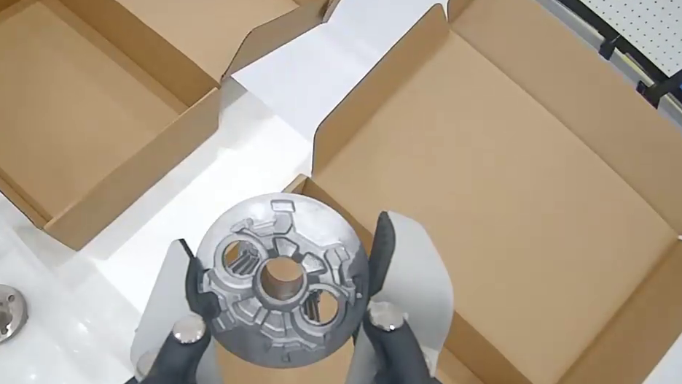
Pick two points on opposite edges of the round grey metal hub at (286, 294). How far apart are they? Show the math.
Physical size ≈ 5.6 cm
Endpoints: (275, 194), (294, 366)
Size in the image = √((294 - 275)² + (366 - 194)²) = 173 px
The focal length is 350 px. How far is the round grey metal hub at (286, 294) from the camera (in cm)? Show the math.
Distance from the camera = focal length × physical size / size in the image = 350 × 5.6 / 173 = 11.3 cm
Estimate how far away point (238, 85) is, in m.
0.431
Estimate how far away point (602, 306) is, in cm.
31.3
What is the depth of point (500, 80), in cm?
31.3
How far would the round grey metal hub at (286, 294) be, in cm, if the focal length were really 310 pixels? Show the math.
Distance from the camera = focal length × physical size / size in the image = 310 × 5.6 / 173 = 10.0 cm
